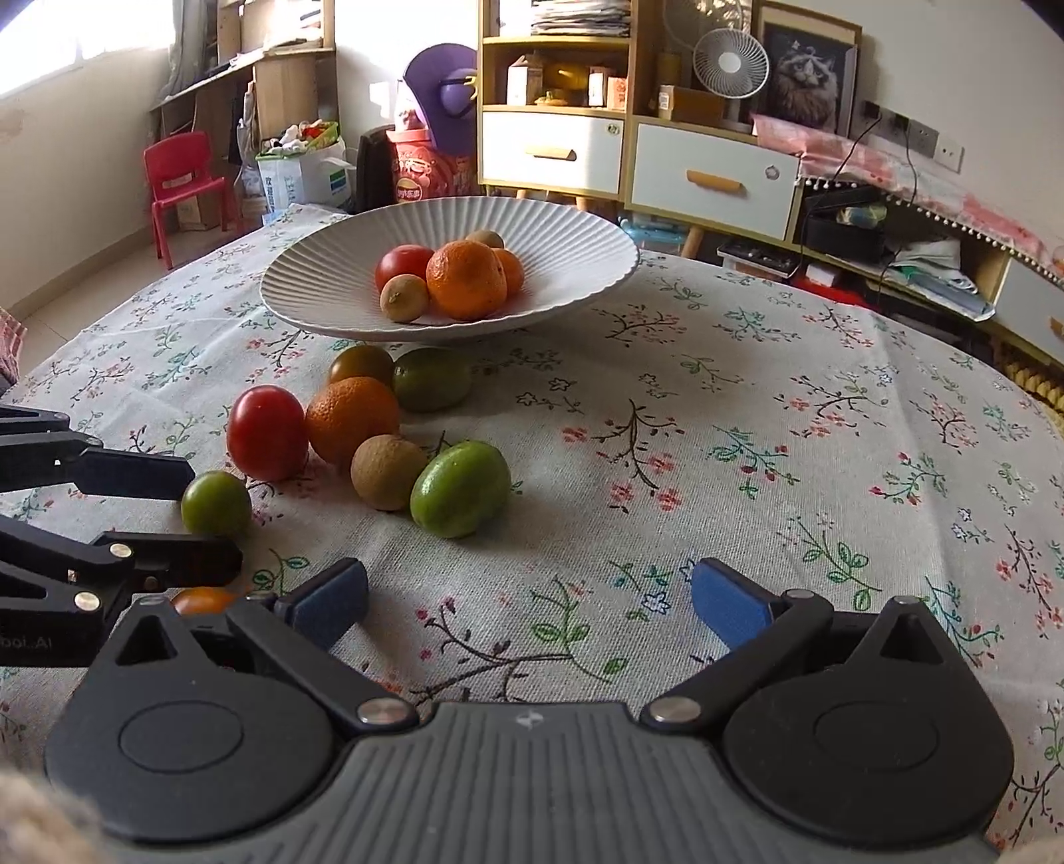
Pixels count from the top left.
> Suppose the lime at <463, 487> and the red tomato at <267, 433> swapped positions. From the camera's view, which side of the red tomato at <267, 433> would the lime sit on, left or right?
Left
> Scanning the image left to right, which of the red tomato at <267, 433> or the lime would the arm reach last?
The lime
